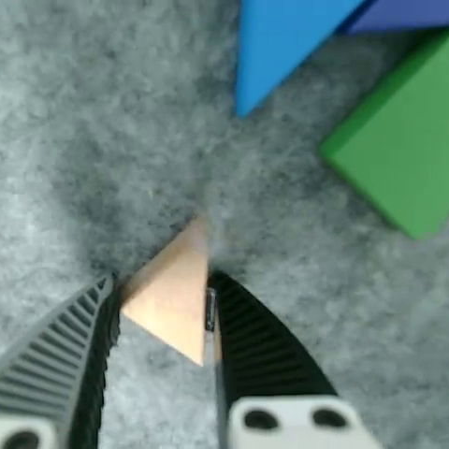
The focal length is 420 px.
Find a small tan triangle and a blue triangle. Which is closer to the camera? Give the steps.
Small tan triangle: at (166, 304), depth ≈ 11.3 cm
Blue triangle: at (283, 42), depth ≈ 8.2 cm
Compare the depths: 8.2 < 11.3
Answer: blue triangle
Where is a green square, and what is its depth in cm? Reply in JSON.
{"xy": [406, 155], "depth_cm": 9.4}
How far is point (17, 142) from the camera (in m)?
0.10
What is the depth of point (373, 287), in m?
0.12
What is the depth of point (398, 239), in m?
0.12
